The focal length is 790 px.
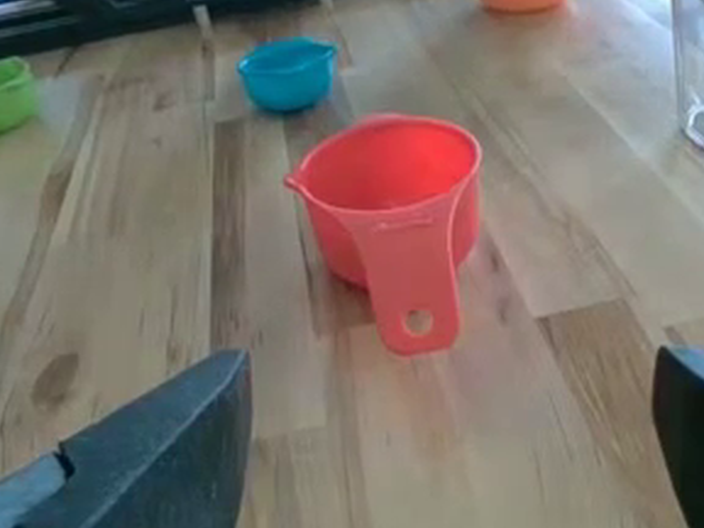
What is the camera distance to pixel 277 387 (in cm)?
31.1

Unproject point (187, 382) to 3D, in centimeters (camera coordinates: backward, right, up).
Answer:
(-9.4, -1.9, -1.4)

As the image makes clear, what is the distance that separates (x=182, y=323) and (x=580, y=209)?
192 mm

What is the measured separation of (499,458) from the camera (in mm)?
266

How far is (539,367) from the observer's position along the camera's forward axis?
0.969 feet

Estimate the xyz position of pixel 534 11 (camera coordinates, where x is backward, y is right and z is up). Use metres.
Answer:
(-0.588, 0.138, 0.191)

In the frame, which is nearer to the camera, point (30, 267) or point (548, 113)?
point (30, 267)

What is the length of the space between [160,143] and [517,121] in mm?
224

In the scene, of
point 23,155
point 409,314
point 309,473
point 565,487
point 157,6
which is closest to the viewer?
point 565,487

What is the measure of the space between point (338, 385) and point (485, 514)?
0.265ft

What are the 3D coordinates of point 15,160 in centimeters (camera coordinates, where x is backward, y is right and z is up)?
(-52.3, -21.9, 6.8)

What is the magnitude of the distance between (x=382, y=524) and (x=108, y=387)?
0.446 feet

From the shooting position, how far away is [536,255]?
1.149ft

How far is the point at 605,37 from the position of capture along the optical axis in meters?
0.53

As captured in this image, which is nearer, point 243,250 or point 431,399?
point 431,399

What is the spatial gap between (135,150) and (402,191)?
0.21m

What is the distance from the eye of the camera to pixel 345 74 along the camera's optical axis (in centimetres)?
54.9

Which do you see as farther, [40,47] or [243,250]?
[40,47]

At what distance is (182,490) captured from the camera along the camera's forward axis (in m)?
0.08

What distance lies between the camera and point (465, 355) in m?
0.31

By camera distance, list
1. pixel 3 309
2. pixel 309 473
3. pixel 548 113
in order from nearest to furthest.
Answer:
pixel 309 473 < pixel 3 309 < pixel 548 113

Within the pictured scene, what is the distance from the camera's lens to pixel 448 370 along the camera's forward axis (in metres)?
0.30

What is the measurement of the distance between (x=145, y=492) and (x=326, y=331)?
262mm
